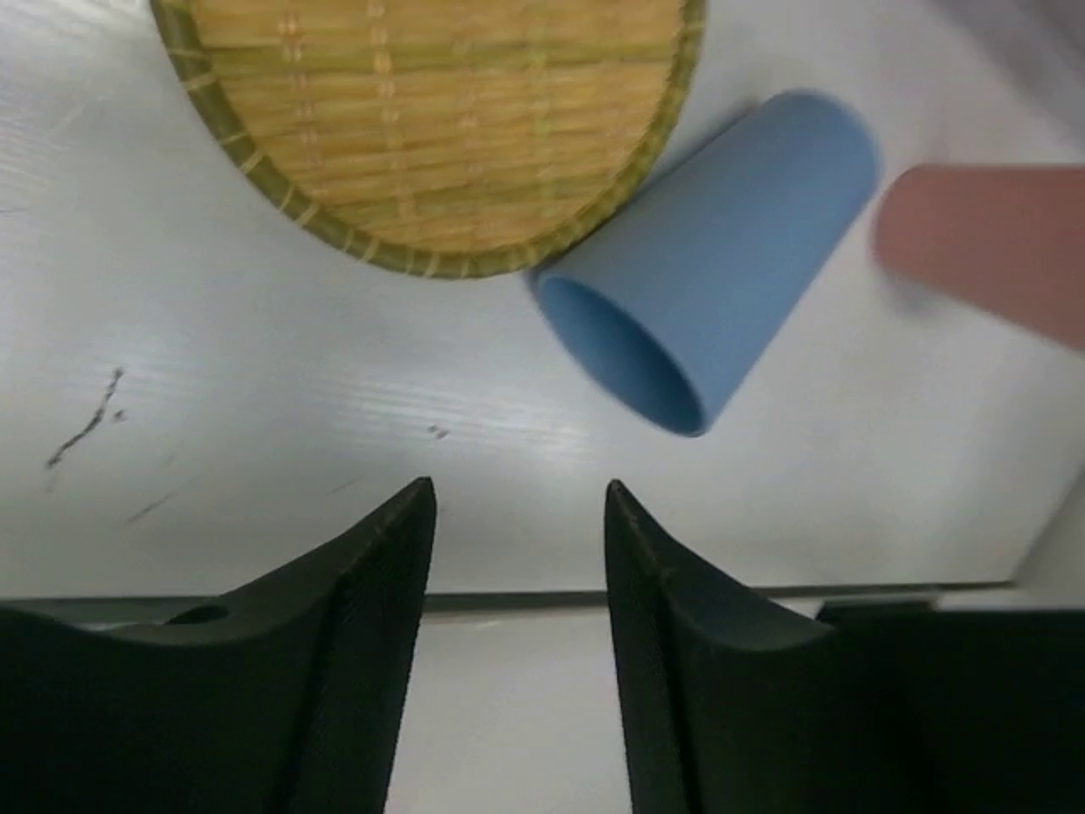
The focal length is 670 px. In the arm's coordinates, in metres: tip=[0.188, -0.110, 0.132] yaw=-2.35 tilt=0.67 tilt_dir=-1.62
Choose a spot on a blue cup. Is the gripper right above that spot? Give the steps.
Blue cup: pixel (668, 304)
Going straight down, the gripper lands at: (357, 329)
Offset right in the picture ≈ 0.084 m
Offset up in the picture ≈ 0.017 m
Picture right, in the arm's axes = (cos(yaw), sin(yaw)) = (cos(-2.35), sin(-2.35)) = (-0.703, -0.711)
Picture up, in the arm's axes = (-sin(yaw), cos(yaw)) = (0.711, -0.703)
Move = offset right × picture right + offset up × picture up = 0.084 × (-0.703, -0.711) + 0.017 × (0.711, -0.703) = (-0.047, -0.072) m
Target = tip + move = (0.188, -0.110) + (-0.047, -0.072) = (0.141, -0.182) m
Length of the move = √((-0.047)² + (-0.072)²) = 0.086 m
Lined up (within 0.02 m)? 0.086 ≥ 0.02, so no
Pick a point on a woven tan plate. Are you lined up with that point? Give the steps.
Woven tan plate: pixel (443, 136)
Going straight down, the gripper lands at: (357, 329)
Offset right in the picture ≈ 0.033 m
Offset up in the picture ≈ 0.066 m
Picture right, in the arm's axes = (cos(yaw), sin(yaw)) = (cos(-2.35), sin(-2.35)) = (-0.703, -0.711)
Picture up, in the arm's axes = (-sin(yaw), cos(yaw)) = (0.711, -0.703)
Move = offset right × picture right + offset up × picture up = 0.033 × (-0.703, -0.711) + 0.066 × (0.711, -0.703) = (0.024, -0.070) m
Target = tip + move = (0.188, -0.110) + (0.024, -0.070) = (0.212, -0.180) m
Length of the move = √(0.024² + (-0.070)²) = 0.074 m
Lined up (within 0.02 m)? 0.074 ≥ 0.02, so no
